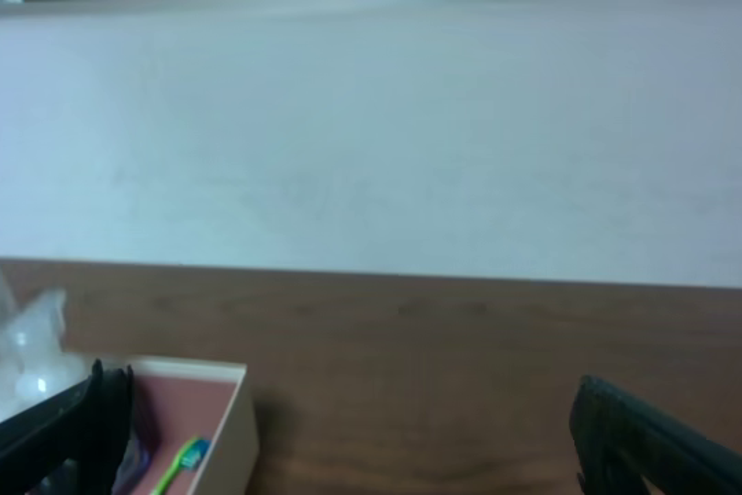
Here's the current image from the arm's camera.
**Question:** I'm trying to aim at the green toothbrush — tell me the sideways and up/down shift. Give it in centimeters.
**Answer:** 13.6 to the left, 24.6 down

